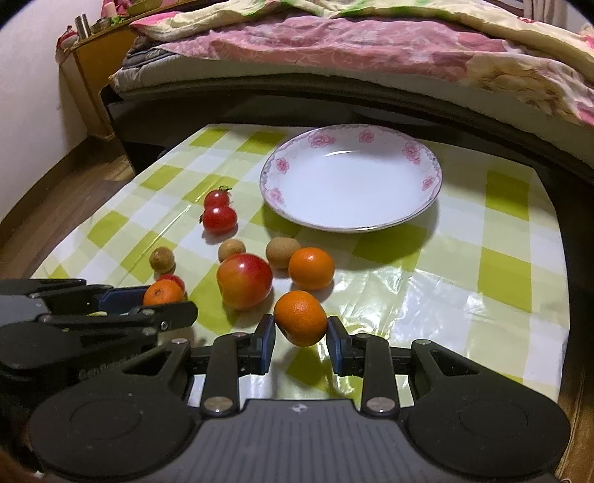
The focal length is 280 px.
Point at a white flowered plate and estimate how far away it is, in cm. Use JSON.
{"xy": [347, 178], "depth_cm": 28.8}
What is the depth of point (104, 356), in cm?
8.1
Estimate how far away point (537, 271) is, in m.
0.18
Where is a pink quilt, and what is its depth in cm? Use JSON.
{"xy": [438, 49], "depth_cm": 20.1}
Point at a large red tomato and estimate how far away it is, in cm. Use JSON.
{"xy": [244, 277], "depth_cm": 19.4}
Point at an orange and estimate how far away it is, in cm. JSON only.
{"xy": [300, 315], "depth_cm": 13.2}
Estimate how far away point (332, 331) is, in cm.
12.0
